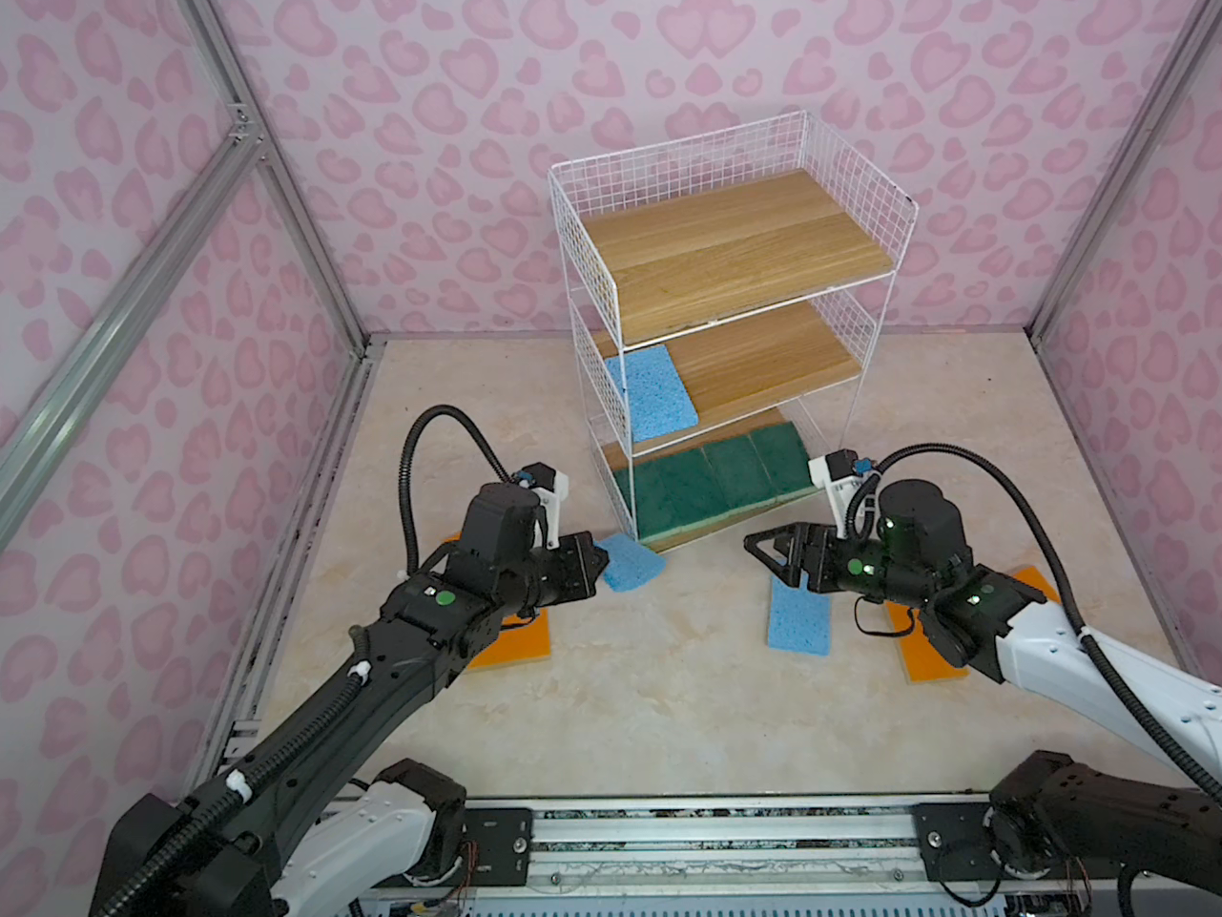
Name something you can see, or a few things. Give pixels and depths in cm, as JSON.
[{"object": "blue sponge", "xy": [658, 399], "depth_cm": 80.4}, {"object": "aluminium base rail", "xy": [872, 845], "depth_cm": 76.2}, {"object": "white wire wooden shelf rack", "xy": [716, 282], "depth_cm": 70.0}]
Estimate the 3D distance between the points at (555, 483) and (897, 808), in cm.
51.6
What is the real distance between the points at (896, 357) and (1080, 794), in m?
0.720
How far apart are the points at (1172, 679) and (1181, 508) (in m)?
0.578
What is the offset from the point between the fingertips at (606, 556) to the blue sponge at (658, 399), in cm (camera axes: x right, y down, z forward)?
6.1, -18.1, -1.8
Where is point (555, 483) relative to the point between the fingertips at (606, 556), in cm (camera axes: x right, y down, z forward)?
-5.0, -9.1, -5.2
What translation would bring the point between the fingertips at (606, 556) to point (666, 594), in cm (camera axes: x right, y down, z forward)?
7.0, 7.6, 11.4
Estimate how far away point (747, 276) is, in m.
0.708
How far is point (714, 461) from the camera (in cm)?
103.5
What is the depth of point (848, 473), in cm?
74.1
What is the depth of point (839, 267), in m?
0.717
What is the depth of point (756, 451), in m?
1.049
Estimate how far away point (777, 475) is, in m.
1.017
